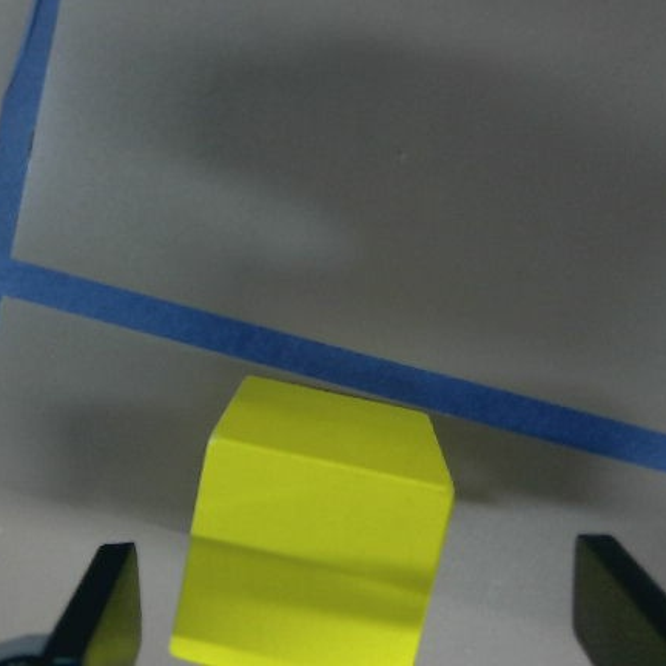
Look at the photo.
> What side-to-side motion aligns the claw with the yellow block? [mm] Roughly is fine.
Left by 9 mm.
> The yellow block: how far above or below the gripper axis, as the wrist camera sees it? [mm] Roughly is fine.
Up by 14 mm.
